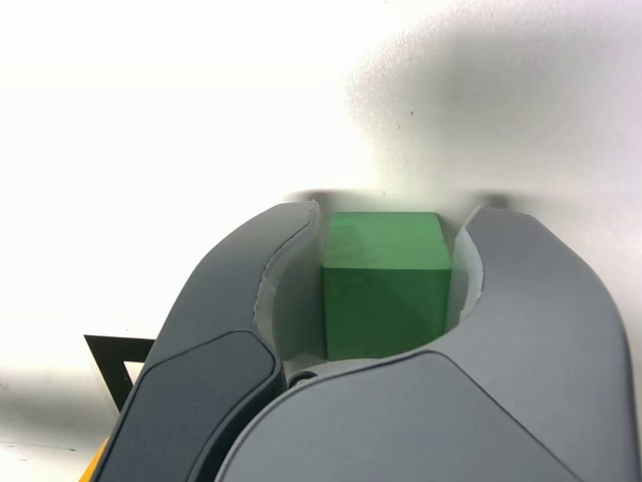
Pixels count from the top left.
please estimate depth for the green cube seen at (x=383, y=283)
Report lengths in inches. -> The depth is 4.5 inches.
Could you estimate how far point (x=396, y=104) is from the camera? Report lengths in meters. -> Approximately 0.132 meters.
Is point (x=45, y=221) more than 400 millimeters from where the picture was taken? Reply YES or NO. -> NO
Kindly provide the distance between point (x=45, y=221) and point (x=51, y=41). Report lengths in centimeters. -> Straight line: 8.0 centimeters.
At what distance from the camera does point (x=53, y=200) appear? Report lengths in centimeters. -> 17.3 centimeters from the camera.
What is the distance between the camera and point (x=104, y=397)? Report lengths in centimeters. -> Approximately 23.9 centimeters.
